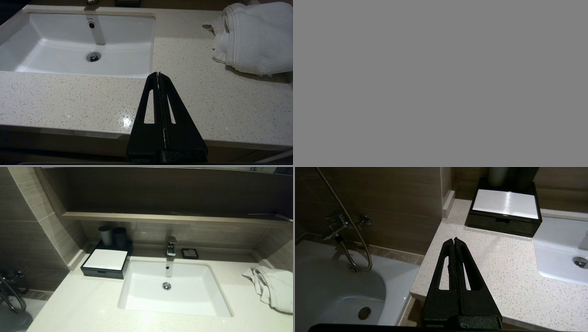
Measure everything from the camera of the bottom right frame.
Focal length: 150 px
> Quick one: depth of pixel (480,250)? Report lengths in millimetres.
Approximately 457 millimetres.
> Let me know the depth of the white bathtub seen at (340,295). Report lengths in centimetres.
Approximately 97.0 centimetres.
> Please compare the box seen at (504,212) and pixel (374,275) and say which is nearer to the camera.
The box seen at (504,212).
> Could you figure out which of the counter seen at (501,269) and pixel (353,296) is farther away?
Pixel (353,296).
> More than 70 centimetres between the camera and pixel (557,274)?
No.
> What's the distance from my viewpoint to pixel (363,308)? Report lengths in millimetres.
Approximately 934 millimetres.
